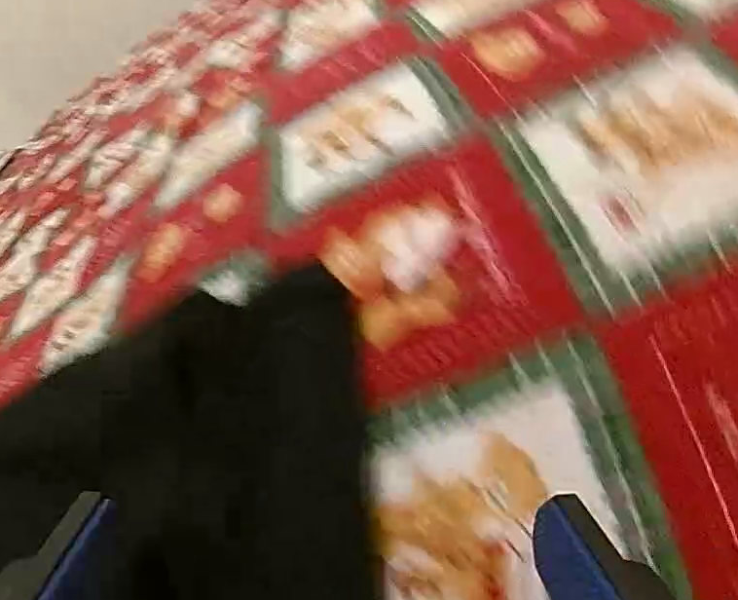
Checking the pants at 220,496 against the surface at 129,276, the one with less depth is the pants at 220,496.
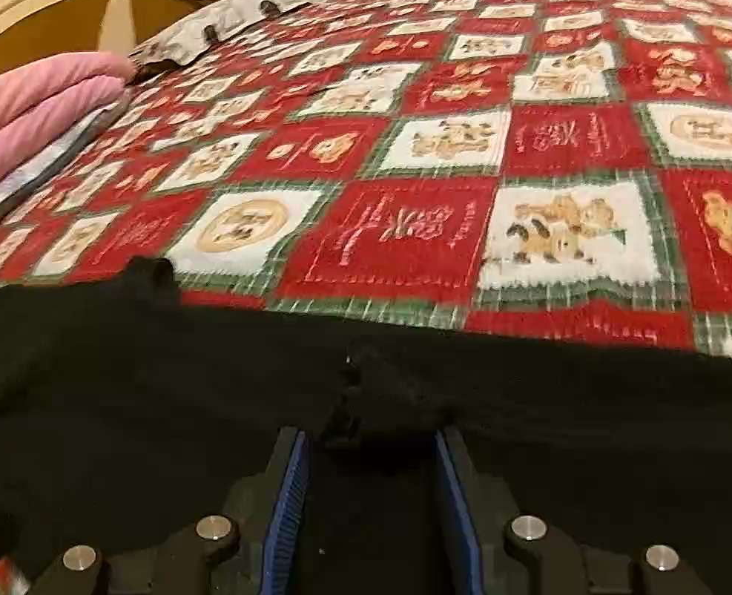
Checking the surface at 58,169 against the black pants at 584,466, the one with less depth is the black pants at 584,466.
